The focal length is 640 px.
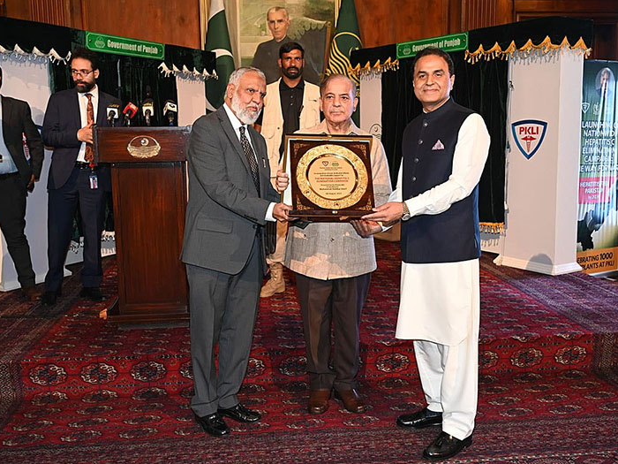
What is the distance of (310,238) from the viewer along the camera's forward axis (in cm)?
309

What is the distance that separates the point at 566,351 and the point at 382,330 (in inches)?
44.5

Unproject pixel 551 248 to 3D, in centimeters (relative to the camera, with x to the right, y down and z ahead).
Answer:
(213, 15, 562)

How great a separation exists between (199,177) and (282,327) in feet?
5.51

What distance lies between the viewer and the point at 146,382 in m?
3.65

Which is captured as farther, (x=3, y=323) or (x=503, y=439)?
(x=3, y=323)

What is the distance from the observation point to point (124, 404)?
348 cm

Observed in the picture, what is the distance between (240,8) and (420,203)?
569 centimetres

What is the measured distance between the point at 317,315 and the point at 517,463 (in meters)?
1.12

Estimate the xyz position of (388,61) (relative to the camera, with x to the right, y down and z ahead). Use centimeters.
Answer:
(84, -180, 677)

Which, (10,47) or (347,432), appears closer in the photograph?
(347,432)

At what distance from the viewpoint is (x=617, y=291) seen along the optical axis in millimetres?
4963

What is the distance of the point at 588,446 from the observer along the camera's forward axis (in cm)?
290

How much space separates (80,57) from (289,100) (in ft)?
4.81

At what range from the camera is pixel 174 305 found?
4.18 metres

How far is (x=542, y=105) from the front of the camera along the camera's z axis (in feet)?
18.3

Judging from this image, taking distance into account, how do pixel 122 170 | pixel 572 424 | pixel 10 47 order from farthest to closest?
pixel 10 47, pixel 122 170, pixel 572 424

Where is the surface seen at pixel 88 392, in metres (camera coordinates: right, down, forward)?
(-1.23, 0.90, 3.61)

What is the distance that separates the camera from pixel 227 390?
3109 millimetres

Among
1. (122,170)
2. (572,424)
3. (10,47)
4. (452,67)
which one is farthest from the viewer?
(10,47)

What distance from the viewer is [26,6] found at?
23.1 feet

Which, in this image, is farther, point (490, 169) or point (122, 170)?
point (490, 169)

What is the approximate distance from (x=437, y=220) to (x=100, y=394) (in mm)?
2149
